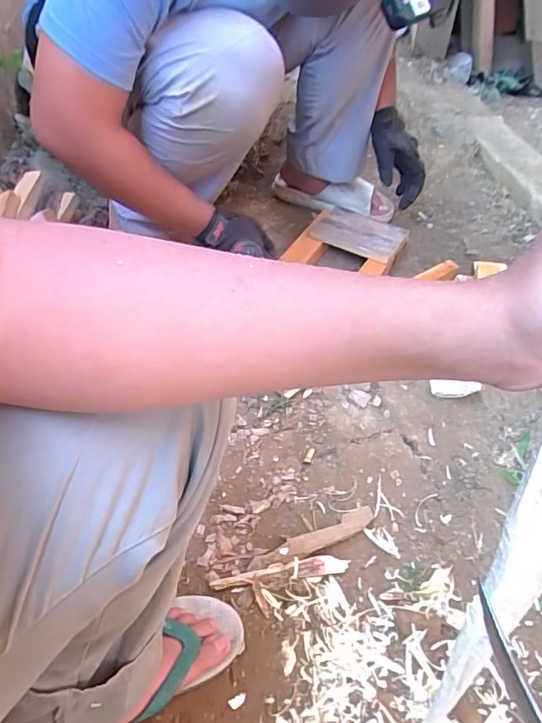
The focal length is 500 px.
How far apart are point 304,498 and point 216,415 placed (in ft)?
1.524

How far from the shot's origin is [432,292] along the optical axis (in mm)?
225

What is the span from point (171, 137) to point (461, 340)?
0.599 m

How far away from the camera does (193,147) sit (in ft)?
2.297

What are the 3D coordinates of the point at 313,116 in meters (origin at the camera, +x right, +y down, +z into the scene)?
(0.080, -0.460, 0.939)

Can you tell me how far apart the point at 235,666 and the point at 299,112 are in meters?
0.925

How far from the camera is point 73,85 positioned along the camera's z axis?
84.7 centimetres

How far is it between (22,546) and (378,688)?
0.467 m

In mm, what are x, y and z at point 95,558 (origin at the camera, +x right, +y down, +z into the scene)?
(-101, 113, 287)

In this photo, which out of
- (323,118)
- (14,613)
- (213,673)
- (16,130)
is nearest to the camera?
(14,613)

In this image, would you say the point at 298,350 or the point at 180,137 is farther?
the point at 180,137

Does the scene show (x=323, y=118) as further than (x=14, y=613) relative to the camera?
Yes

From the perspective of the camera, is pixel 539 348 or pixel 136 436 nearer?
pixel 539 348

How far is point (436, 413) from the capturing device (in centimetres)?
83.3

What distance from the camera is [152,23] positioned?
0.592 metres

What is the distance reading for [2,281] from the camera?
22.7 cm

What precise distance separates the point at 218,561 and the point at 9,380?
1.654 feet

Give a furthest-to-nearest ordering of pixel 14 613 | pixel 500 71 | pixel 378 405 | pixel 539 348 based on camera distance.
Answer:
1. pixel 500 71
2. pixel 378 405
3. pixel 14 613
4. pixel 539 348

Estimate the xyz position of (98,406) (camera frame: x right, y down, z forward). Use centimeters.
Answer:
(-8.8, 2.3, 25.5)

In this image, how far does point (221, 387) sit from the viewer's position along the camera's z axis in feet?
0.808

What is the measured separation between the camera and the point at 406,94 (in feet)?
4.231

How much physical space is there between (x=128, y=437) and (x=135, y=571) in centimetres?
8.6

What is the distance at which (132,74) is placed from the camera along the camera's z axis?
616 millimetres
